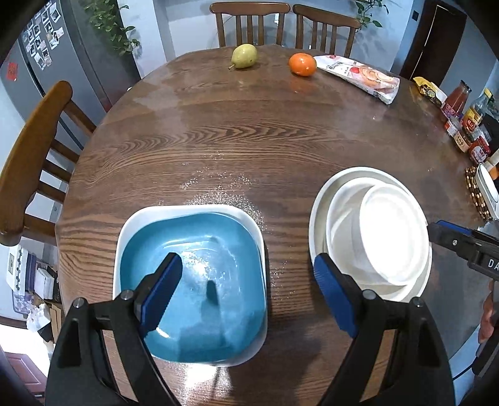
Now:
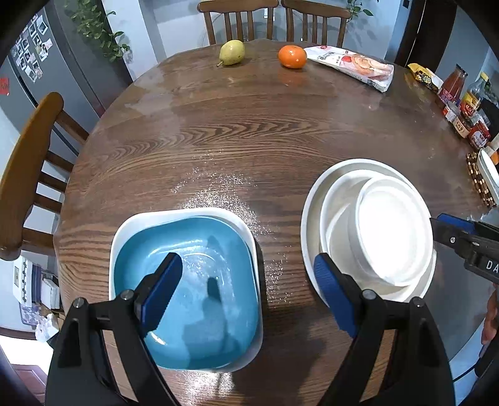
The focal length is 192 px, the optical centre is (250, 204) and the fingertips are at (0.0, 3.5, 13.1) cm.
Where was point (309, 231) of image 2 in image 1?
[316, 234]
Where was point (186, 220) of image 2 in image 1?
[196, 215]
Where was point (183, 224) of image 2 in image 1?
[193, 219]
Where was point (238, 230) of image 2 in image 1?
[248, 228]
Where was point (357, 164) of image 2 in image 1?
[361, 172]
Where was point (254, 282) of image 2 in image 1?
[262, 279]
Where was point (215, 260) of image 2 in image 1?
[223, 255]
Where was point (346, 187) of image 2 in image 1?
[351, 193]
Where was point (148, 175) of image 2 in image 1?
[158, 170]
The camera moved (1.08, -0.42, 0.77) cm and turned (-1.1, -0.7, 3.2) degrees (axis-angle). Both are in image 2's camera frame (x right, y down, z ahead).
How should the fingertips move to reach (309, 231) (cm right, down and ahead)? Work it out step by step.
In image 1: (316, 234)
Lens distortion: small
Corrected for the turn = (316, 234) rotated by (1.1, 0.7, -3.2) degrees = (320, 227)
Shift in x = 320 - 309 = 11 px
Pixels from centre = 320 - 250 = 70 px
Depth = (focal length × move right - pixels from centre × move ahead) / shift = (192 × 1.08 - 70 × 0.77) / 11 = (207.36 - 53.9) / 11 = 153.46 / 11 = 14.0 cm
Right of the camera ≈ 4.4 cm
Down from the camera ≈ 2.1 cm
From the fingertips = (right, down, depth) - fingertips = (4.4, 2.1, 14.0) - (0.0, 3.5, 13.1) = (4.4, -1.4, 0.9) cm
Would closing now pinch that exact spot? maybe
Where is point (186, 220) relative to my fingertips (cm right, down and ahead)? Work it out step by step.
In image 1: (196, 215)
Lens distortion: too large to triangulate
Depth ≈ 15.7 cm
Right of the camera ≈ -5.5 cm
Down from the camera ≈ 1.3 cm
From the fingertips = (right, down, depth) - fingertips = (-5.5, 1.3, 15.7) - (0.0, 3.5, 13.1) = (-5.5, -2.2, 2.6) cm
Would closing now pinch that exact spot? no
